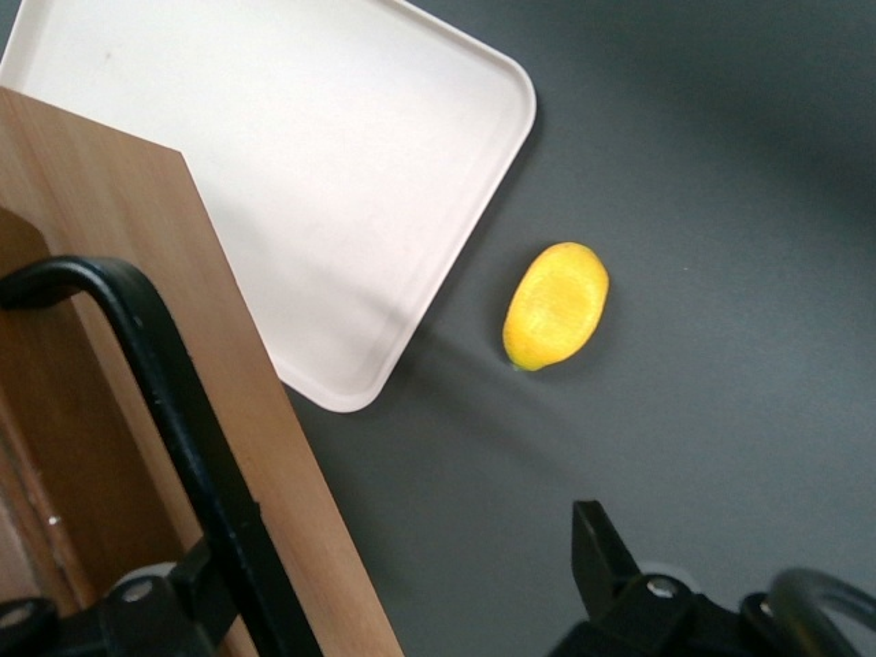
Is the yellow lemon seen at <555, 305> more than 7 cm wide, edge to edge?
no
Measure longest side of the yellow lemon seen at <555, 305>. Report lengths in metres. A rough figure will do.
That's around 0.09 m.
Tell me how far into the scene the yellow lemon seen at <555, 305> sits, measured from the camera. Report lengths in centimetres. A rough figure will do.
That's 32 cm.
